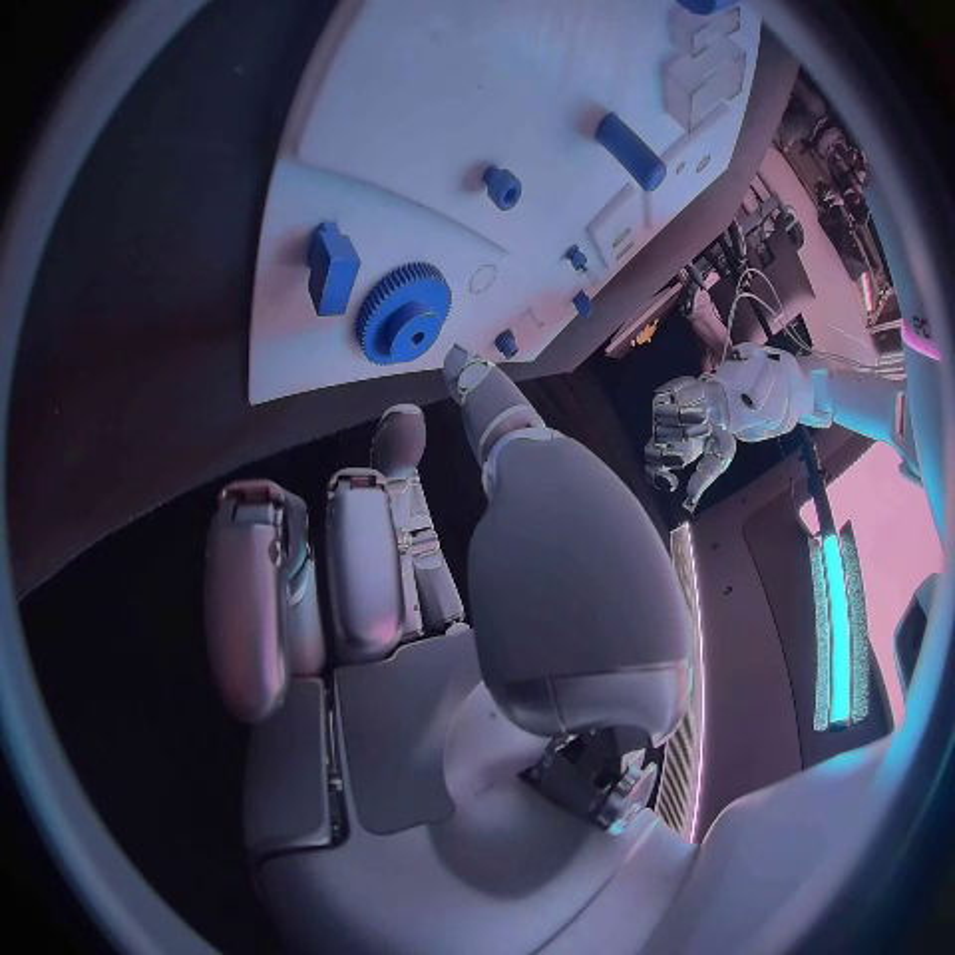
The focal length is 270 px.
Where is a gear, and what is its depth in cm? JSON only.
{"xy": [404, 313], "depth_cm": 12.9}
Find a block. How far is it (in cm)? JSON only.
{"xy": [333, 265], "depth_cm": 7.3}
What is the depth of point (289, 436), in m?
0.180
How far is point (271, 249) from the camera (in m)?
0.071
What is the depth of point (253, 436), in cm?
14.9
